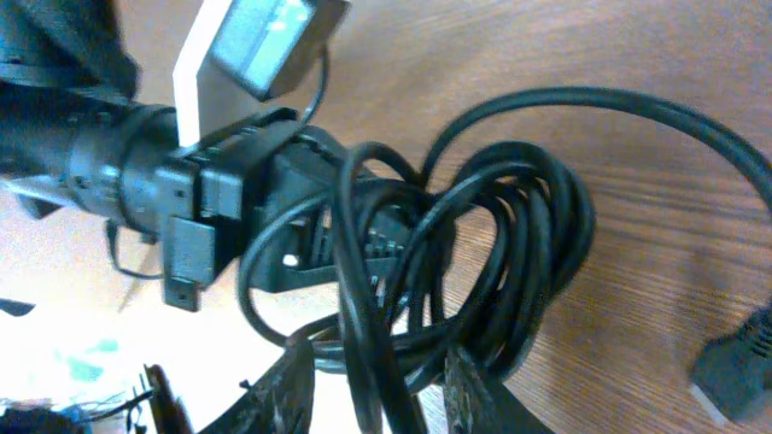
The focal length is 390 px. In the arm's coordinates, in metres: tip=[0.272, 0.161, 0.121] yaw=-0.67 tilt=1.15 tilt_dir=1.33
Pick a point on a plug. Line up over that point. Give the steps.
Plug: at (732, 365)
Going straight down, the gripper lands at: (581, 406)
Error right in the picture ≈ 0.058 m
Error up in the picture ≈ 0.010 m
Picture right, in the arm's axes = (cos(yaw), sin(yaw)) = (cos(-0.67), sin(-0.67)) = (0.784, -0.621)
Picture up, in the arm's axes = (-sin(yaw), cos(yaw)) = (0.621, 0.784)
Move = error right × picture right + error up × picture up = 0.058 × (0.784, -0.621) + 0.010 × (0.621, 0.784) = (0.052, -0.028) m
Target = tip + move = (0.272, 0.161) + (0.052, -0.028) = (0.324, 0.133) m
Distance to move = √(0.052² + (-0.028)²) = 0.059 m
Already lined up (within 0.02 m)? 0.059 ≥ 0.02, so no
